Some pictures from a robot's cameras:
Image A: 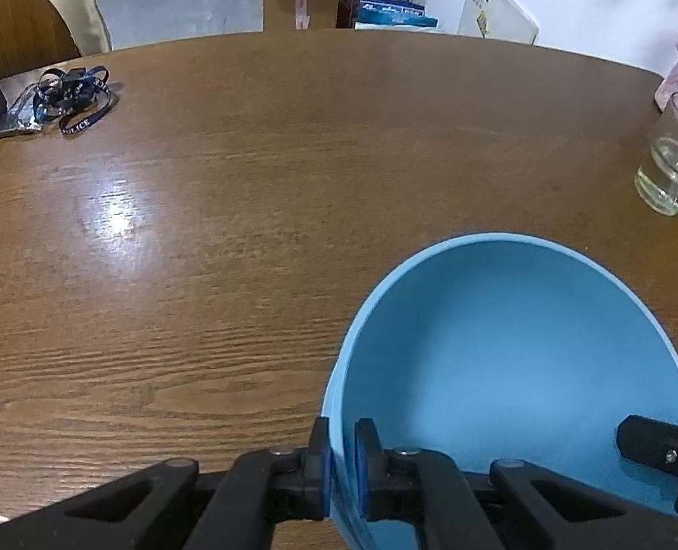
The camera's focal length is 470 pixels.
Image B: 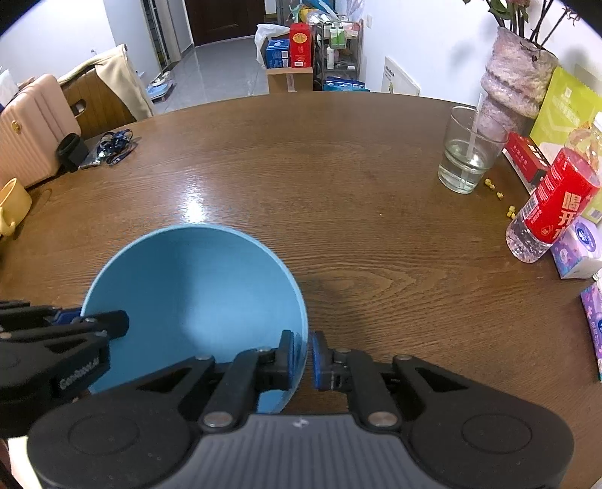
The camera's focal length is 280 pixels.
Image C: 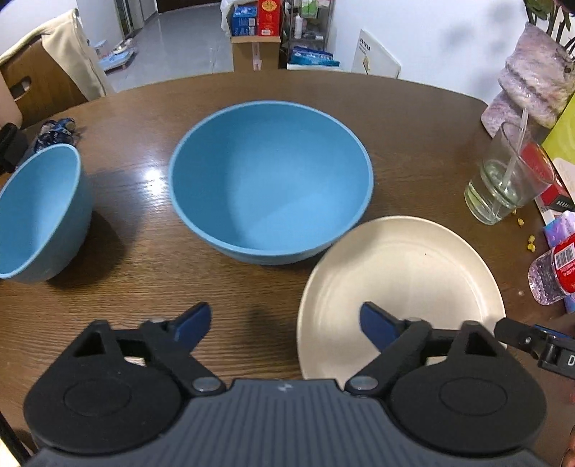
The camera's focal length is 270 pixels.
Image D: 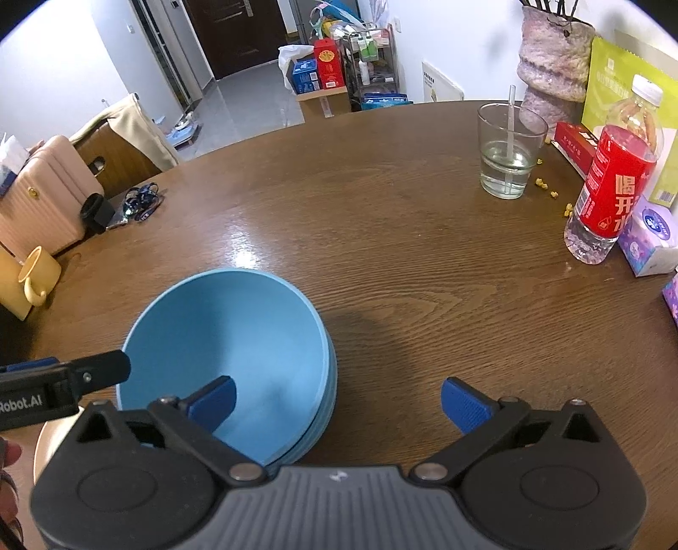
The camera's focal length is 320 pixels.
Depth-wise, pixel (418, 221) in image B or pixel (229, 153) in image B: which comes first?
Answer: pixel (418, 221) in image B
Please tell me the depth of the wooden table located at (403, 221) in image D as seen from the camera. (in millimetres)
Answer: 362
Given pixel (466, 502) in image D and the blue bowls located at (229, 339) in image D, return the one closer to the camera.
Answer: pixel (466, 502) in image D
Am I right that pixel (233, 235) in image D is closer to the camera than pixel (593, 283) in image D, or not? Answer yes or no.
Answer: no
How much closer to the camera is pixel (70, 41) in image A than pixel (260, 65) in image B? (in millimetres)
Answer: 2035
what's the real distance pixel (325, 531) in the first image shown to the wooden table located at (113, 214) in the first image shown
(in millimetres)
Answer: 283
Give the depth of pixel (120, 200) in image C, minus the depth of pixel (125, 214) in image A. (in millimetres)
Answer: -99
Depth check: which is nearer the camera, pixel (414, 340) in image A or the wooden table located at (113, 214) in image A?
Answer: pixel (414, 340) in image A
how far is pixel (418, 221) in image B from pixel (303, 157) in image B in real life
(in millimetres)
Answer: 189
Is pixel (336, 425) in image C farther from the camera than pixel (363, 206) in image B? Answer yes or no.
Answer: no
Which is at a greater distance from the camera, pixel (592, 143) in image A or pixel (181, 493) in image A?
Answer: pixel (592, 143) in image A
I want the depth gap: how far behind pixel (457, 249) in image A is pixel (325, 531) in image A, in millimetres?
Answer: 55
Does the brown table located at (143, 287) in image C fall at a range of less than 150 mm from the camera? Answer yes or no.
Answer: no
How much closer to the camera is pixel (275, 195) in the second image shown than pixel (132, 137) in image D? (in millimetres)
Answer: 230
